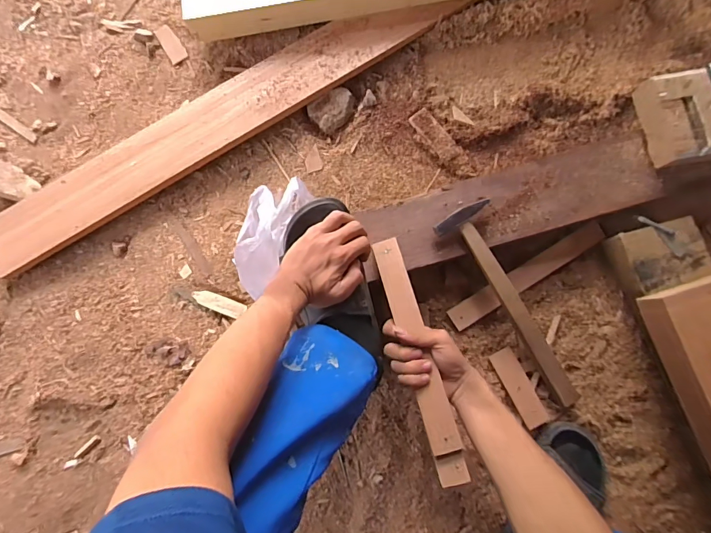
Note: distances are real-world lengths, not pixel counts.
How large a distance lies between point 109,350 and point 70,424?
123mm

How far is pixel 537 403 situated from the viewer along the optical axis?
2.025 feet

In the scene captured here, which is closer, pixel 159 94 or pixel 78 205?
pixel 78 205

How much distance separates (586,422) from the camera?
2.069 ft

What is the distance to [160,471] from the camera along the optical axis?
269 mm

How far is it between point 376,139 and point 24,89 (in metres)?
0.70

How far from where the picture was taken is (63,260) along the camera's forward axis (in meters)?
0.70

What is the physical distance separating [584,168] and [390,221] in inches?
12.61

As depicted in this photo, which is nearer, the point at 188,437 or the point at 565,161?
the point at 188,437

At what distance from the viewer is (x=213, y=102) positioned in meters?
0.70

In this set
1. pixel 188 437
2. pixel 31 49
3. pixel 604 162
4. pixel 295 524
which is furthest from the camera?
pixel 31 49

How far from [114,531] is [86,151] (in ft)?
2.41

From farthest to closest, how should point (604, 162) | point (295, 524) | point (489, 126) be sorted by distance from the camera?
point (489, 126)
point (604, 162)
point (295, 524)

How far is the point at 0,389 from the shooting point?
0.67 metres

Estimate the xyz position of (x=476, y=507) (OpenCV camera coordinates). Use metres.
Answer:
(0.183, 0.363, 0.620)

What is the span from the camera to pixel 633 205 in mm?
606

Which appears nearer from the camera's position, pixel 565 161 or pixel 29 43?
pixel 565 161

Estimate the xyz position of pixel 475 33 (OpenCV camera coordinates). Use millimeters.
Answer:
(229, -444, 743)

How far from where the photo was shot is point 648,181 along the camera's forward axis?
0.61m

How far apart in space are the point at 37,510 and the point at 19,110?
709 millimetres

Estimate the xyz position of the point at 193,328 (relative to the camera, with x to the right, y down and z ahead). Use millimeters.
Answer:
(-270, 102, 671)

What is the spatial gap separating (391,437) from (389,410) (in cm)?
3.9

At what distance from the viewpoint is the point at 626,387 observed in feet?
2.08
